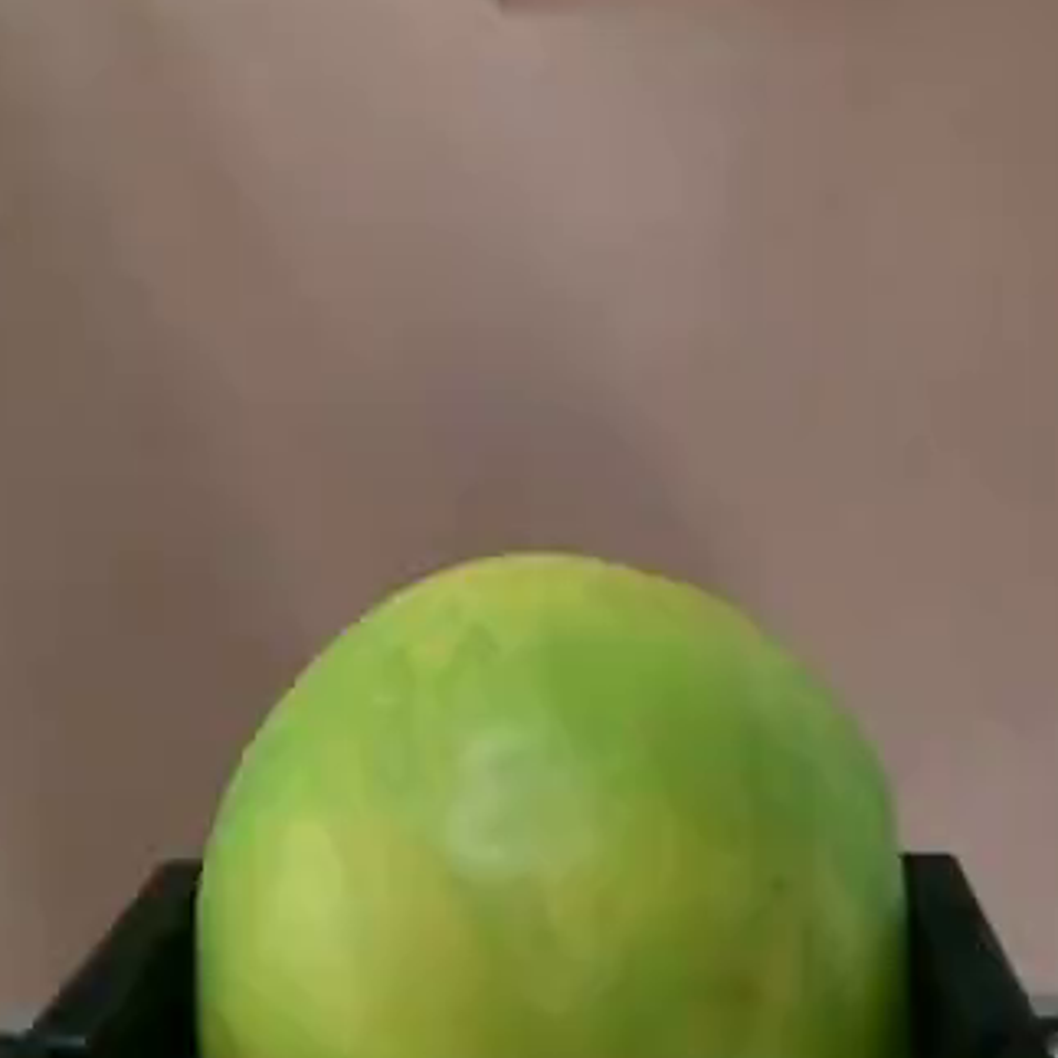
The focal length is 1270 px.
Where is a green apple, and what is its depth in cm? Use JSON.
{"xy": [551, 899], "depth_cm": 10.8}
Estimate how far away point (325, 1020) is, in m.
0.11
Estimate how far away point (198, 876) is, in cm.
13.3
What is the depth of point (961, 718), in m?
0.48
